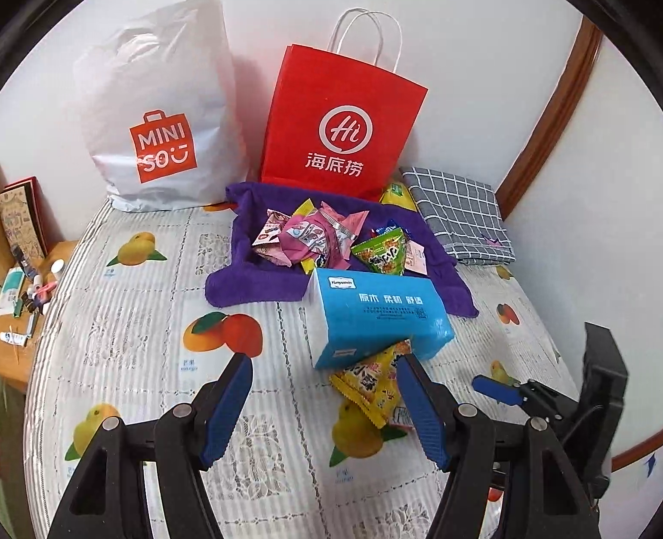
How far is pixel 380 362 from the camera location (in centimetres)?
22.9

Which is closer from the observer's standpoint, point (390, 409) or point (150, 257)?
point (390, 409)

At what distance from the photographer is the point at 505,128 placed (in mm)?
513

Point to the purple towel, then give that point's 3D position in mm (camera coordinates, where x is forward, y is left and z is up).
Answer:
[252, 283], at (270, 83, -15)

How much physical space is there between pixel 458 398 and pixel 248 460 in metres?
0.248

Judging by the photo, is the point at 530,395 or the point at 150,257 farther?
the point at 150,257

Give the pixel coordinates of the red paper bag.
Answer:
[342,133]

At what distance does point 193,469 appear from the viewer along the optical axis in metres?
0.046

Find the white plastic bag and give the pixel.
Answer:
[166, 116]

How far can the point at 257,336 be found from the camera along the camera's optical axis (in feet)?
0.847

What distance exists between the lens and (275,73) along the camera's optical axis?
0.355 m

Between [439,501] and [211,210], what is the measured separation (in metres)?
0.486

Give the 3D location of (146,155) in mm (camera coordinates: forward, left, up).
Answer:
(275, 252, 164)

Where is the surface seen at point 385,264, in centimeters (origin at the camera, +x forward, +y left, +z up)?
(34.9, -7.2, 0.7)

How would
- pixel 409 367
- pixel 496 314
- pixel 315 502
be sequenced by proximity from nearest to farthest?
pixel 409 367, pixel 315 502, pixel 496 314

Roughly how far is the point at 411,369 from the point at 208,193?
377 mm

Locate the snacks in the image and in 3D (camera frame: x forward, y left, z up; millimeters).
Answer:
[325, 240], at (294, 7, 32)

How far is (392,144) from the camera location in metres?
0.404

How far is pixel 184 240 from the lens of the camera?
319 millimetres

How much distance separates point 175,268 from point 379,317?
24.2 cm

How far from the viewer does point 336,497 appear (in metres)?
0.161
